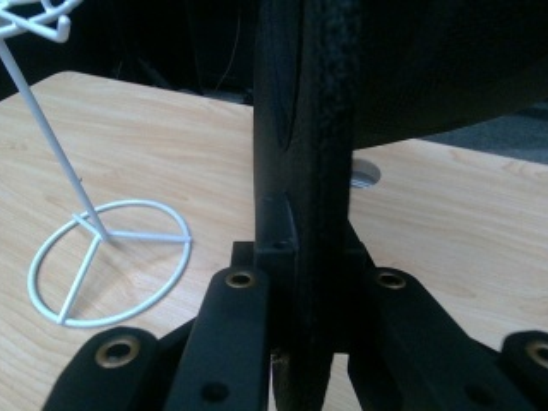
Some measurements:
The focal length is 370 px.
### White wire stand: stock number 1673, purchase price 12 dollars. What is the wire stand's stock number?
The wire stand's stock number is 1673.

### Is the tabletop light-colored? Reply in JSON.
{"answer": true}

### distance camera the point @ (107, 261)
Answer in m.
0.314 m.

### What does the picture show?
A black robot gripper holds a large dark object above a light wood-look table, with a white wire stand to the left.

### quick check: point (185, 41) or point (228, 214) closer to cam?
Point (228, 214).

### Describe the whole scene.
A light wood-grain table fills much of the view, with a white wire stand on a round base at the left. Black gripper fingers with brass-colored fittings reach in from the bottom around a large dark object in the center. The background beyond the table is mostly dark.

